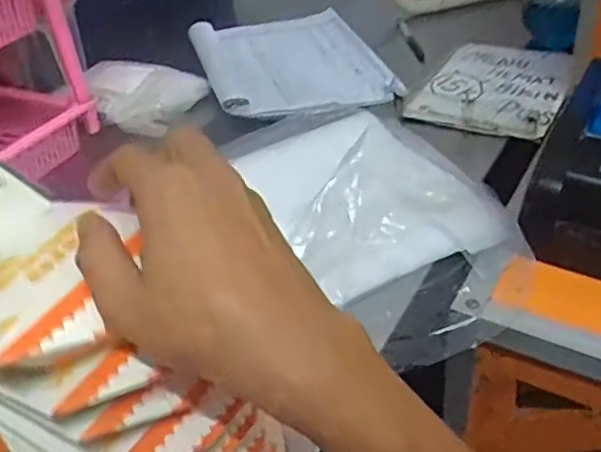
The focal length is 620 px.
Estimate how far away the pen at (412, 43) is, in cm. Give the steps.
Edge pixels: (398, 20), (424, 62)
True span across the view ~ 6.6 cm
Apparent span = sqrt((424 - 398)**2 + (62 - 20)**2) = 49 px
Distance = focal length * true span / apparent span = 620 * 6.6 / 49 = 83.5 cm
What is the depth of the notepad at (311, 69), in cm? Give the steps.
Edge pixels: (189, 28), (406, 92)
True span across the view ~ 28.7 cm
Apparent span = sqrt((406 - 189)**2 + (92 - 28)**2) = 226 px
Distance = focal length * true span / apparent span = 620 * 28.7 / 226 = 78.7 cm
